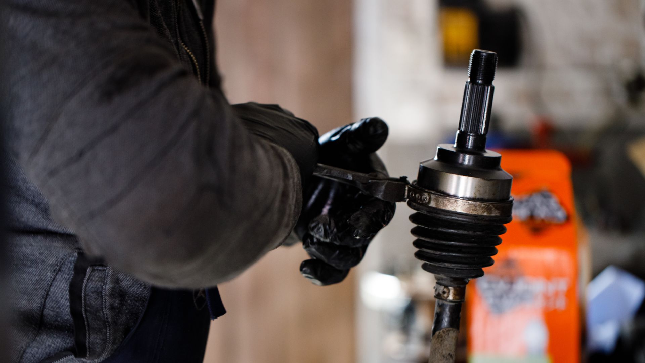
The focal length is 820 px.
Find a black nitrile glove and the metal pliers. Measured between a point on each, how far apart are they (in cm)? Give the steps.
Black nitrile glove: pixel (343, 204), depth ~ 76.1 cm
Metal pliers: pixel (368, 183), depth ~ 70.9 cm
Offset in the image plane ~ 2.8 cm
Depth offset = 76.1 - 70.9 = 5.2 cm
Distance = sqrt(offset in the image plane**2 + depth offset**2) = sqrt(2.8**2 + 5.2**2) = 5.9 cm
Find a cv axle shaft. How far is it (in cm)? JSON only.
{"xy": [454, 223], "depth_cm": 66.6}
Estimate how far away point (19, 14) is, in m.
0.545
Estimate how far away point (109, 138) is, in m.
0.540
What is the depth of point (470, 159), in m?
0.676
